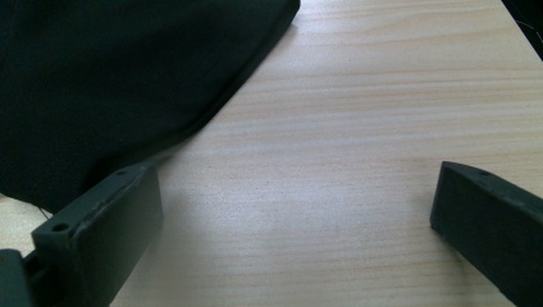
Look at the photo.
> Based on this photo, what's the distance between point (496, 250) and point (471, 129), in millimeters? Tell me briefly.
Point (471, 129) lies at a distance from point (496, 250) of about 67 millimeters.
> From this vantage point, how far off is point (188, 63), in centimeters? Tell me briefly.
Point (188, 63) appears at a camera distance of 12.6 centimeters.
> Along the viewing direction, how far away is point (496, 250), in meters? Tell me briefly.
In this image, the depth of point (496, 250) is roughly 0.065 meters.
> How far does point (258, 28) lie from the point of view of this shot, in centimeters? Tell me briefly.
The camera is separated from point (258, 28) by 13.4 centimeters.
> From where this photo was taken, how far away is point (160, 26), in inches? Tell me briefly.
Looking through the camera, point (160, 26) is about 5.2 inches away.
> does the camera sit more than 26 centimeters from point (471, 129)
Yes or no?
No.
